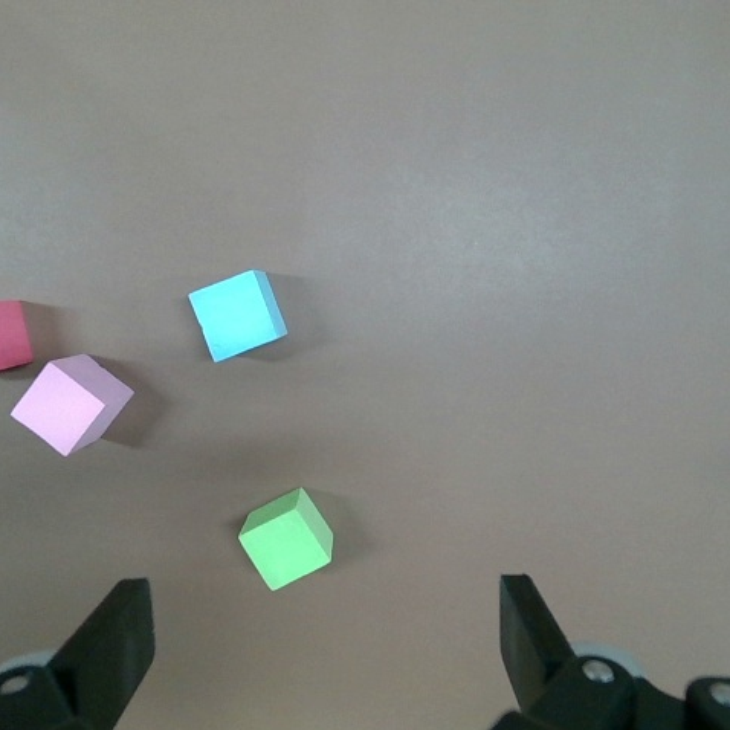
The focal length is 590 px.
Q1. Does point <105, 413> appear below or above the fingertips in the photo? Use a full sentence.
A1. In the photo, point <105, 413> is above the fingertips.

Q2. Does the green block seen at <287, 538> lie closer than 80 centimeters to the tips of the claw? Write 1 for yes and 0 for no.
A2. 1

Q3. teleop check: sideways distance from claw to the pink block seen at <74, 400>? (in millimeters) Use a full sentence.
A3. To line the gripper up with the pink block seen at <74, 400>, it needs to move 233 millimeters left.

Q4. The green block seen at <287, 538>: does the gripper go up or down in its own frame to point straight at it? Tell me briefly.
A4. Shift down.

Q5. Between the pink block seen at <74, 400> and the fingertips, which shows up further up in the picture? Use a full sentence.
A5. The pink block seen at <74, 400> is further up in the picture.

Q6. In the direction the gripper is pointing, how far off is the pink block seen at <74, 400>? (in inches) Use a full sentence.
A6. The remaining forward travel before the fingers are even with the pink block seen at <74, 400> is 13.2 inches.

